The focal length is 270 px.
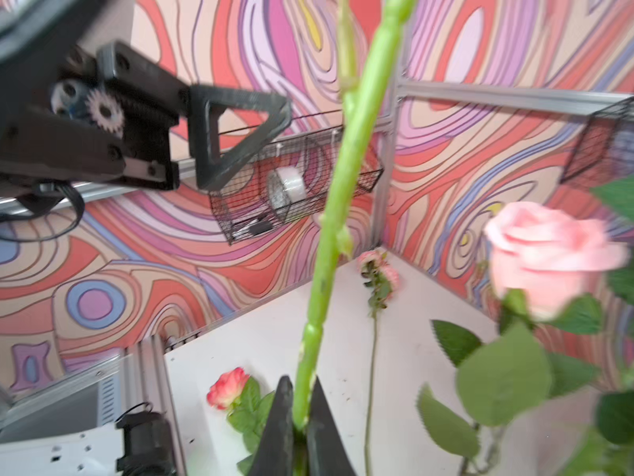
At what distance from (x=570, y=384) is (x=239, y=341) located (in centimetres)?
58.3

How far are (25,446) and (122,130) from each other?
34.5cm

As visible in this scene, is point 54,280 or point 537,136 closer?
point 54,280

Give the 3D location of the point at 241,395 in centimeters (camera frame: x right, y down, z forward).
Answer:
(-14.1, 27.0, 48.1)

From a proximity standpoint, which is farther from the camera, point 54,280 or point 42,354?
point 42,354

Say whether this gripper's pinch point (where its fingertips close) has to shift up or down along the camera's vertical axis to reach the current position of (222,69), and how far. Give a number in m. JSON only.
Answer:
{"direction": "up", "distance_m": 0.342}

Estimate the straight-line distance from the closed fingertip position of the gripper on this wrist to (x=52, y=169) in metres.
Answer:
0.131

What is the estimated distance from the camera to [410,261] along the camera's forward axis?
882mm

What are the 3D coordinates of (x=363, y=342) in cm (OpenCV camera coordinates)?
(10.4, 22.3, 62.0)

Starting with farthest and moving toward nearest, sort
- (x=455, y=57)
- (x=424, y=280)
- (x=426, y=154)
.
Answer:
(x=424, y=280) → (x=426, y=154) → (x=455, y=57)

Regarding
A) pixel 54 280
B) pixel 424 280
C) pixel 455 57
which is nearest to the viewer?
pixel 54 280

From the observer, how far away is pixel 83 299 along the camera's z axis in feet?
1.636

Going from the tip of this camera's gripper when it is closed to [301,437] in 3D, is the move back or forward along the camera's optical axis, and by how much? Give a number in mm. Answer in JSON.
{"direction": "back", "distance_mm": 28}

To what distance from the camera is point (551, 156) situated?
0.553 m

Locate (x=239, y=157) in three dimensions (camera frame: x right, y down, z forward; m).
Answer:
(-0.054, -0.052, 0.179)

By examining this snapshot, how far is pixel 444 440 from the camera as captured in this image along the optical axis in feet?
0.576

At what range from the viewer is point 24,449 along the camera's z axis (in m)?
0.253

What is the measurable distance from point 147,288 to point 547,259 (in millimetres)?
658

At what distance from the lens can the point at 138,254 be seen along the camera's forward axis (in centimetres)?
52.5

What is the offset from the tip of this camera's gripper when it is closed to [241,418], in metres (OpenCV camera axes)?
(-0.129, 0.247, 0.367)

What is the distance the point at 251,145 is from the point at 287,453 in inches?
6.32

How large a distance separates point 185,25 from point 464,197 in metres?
0.695

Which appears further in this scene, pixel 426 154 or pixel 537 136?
pixel 426 154

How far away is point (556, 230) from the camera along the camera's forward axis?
140 millimetres

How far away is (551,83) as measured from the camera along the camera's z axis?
1.714 feet

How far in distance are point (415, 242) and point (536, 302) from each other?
2.439ft

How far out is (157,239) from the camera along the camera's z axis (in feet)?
1.753
